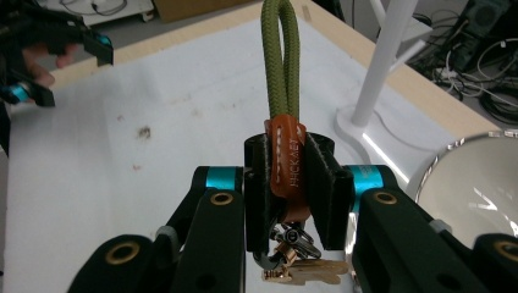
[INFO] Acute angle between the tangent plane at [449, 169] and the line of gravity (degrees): 20
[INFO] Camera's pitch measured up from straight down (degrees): 36
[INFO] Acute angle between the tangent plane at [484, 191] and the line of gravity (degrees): 35
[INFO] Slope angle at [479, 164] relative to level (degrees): 76
